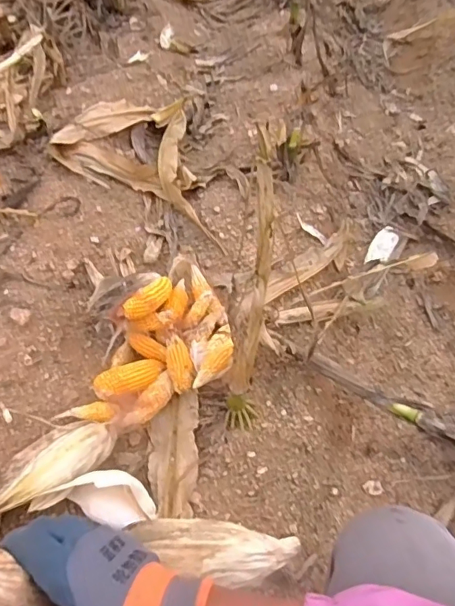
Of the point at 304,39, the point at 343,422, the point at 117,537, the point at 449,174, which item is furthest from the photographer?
the point at 304,39

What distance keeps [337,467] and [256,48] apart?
4.906 feet

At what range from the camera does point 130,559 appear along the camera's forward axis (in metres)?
0.348

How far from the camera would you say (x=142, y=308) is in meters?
0.928

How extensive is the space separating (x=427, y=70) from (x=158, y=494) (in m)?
1.685

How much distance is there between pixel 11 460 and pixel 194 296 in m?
0.449

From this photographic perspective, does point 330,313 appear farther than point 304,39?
No

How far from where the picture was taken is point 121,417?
33.28 inches

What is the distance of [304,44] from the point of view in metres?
1.593

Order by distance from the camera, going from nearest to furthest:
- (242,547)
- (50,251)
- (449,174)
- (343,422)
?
(242,547) < (343,422) < (50,251) < (449,174)

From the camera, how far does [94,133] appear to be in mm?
1326

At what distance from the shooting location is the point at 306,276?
40.29 inches

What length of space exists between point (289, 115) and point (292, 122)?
0.095 feet

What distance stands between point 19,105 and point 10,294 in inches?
30.65

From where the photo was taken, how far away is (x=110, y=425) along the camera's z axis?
0.840 m

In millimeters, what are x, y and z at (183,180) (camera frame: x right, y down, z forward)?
(-112, -316, 1285)

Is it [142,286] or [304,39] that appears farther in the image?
[304,39]

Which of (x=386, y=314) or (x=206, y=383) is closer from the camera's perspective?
(x=206, y=383)

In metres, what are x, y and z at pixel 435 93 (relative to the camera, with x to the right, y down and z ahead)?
(0.686, -0.694, 1.649)

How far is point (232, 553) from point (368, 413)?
596mm

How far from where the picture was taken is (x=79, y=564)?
1.078ft

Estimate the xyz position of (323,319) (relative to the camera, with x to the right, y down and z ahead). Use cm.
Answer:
(18.8, 3.2, 98.1)

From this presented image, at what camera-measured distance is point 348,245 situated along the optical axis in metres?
1.183
